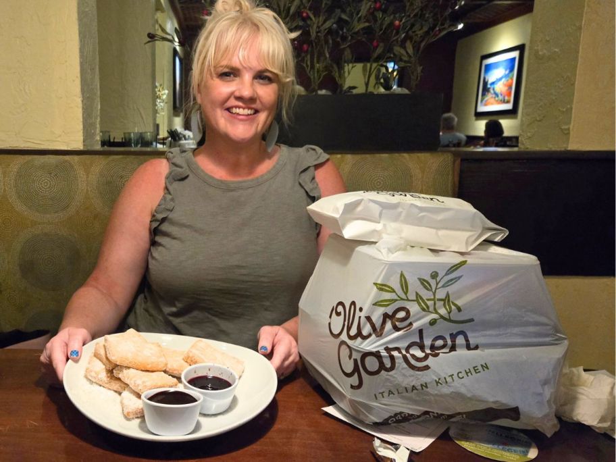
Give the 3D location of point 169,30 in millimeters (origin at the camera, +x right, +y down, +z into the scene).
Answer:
(-1617, -2353, 5426)

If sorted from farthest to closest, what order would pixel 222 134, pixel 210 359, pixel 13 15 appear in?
pixel 13 15 → pixel 222 134 → pixel 210 359

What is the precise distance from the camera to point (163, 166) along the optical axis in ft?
4.04

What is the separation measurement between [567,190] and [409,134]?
1.75 ft

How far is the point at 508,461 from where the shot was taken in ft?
2.16

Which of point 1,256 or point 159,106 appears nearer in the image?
point 1,256

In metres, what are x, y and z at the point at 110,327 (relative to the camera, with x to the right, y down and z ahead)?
(-0.46, 0.23, 1.08)

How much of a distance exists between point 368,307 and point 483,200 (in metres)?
0.98

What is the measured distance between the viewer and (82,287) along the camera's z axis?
1097mm

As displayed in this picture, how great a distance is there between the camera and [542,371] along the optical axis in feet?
2.14

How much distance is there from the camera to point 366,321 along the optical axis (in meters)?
0.65

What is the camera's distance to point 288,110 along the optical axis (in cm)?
147

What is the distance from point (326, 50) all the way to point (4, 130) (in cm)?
105

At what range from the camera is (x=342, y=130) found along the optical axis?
5.03 ft

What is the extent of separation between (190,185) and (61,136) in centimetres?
57

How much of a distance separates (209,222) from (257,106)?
314mm

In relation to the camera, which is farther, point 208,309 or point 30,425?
point 208,309

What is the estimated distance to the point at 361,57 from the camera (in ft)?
6.63

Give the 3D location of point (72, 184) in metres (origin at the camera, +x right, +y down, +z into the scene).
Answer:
(-0.68, -0.13, 1.34)

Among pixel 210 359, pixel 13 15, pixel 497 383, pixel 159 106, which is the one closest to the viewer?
pixel 497 383

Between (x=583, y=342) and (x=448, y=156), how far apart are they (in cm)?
82

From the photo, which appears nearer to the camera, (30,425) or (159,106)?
(30,425)

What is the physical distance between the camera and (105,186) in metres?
1.35
